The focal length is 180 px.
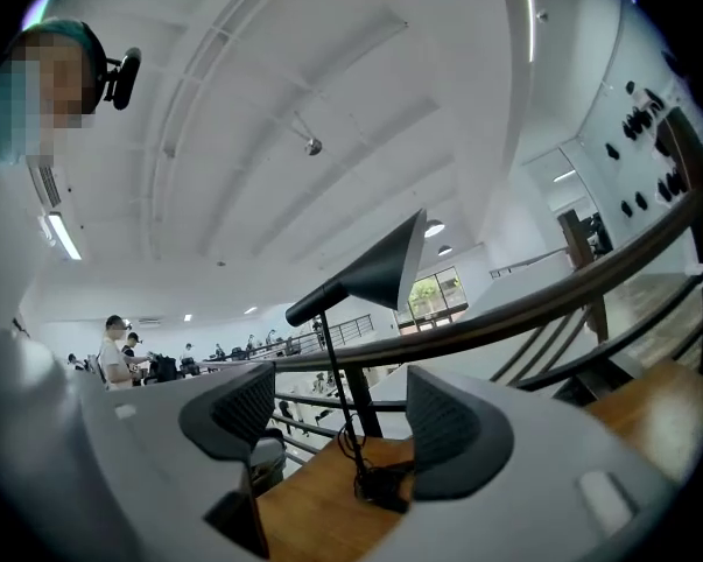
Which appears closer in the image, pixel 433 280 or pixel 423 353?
pixel 423 353

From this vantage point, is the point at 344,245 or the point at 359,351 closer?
the point at 359,351

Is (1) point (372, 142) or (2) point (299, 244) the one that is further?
(2) point (299, 244)

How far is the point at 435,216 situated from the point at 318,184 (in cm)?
416.6

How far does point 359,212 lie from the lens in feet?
16.24

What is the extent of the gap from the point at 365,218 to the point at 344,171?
1.88 metres

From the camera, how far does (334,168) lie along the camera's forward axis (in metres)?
3.33

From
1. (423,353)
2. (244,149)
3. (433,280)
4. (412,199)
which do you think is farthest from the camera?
(433,280)

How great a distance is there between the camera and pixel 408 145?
319.0 centimetres

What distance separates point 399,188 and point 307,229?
2816 millimetres

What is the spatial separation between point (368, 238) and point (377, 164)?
2835mm

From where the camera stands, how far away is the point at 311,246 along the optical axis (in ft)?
19.12

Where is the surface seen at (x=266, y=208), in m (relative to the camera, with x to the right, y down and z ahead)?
(-1.978, -1.719, 3.695)

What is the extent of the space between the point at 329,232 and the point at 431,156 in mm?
3548

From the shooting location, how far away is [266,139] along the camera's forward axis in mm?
2240

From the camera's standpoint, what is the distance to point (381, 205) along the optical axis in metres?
4.87

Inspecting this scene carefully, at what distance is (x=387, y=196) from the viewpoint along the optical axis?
4.57 meters

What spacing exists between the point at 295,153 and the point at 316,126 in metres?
0.62

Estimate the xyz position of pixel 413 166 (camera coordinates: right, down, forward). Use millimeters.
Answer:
(1529, -2778, 3753)

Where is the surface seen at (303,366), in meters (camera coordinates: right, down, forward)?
(-0.224, 0.409, 0.772)

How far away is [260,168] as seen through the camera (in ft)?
8.89

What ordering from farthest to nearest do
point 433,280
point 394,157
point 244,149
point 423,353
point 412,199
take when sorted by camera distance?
point 433,280
point 412,199
point 394,157
point 244,149
point 423,353

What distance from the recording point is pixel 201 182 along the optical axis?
2341mm
